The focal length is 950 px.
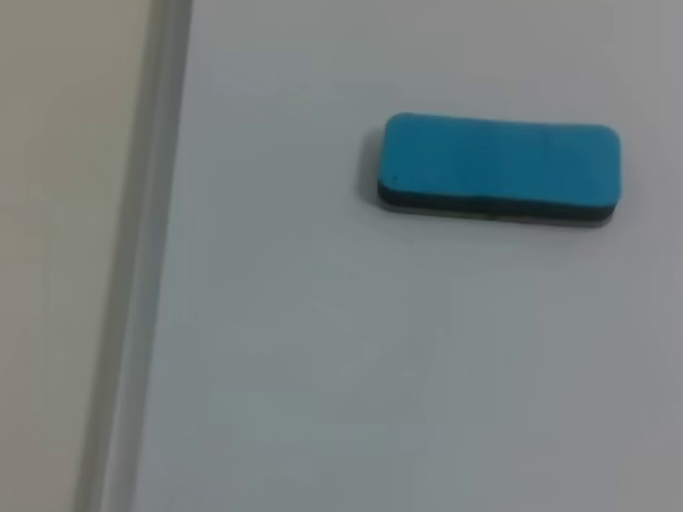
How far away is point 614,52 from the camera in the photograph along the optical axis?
1.526ft

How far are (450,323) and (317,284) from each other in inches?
2.32

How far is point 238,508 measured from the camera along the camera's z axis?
343 mm

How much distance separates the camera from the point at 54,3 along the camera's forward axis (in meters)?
0.509

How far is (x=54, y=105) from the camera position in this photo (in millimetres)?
468

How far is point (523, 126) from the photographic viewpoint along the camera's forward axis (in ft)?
1.379

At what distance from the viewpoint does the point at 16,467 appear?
0.354 metres

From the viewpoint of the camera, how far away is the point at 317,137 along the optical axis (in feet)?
1.465

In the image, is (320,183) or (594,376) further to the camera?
(320,183)

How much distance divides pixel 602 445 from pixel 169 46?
11.43 inches

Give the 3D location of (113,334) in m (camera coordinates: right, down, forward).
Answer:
(-0.095, 0.033, 0.393)

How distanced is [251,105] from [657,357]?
0.215 meters

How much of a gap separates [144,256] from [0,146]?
0.098 meters

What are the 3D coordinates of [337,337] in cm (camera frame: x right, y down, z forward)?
(-0.2, 3.4, 39.0)

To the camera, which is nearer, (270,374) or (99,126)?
(270,374)

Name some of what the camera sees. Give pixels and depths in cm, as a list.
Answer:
- eraser (500,168): 41.0 cm

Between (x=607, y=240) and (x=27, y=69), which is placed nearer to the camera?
(x=607, y=240)

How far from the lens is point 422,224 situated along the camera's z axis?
423 mm
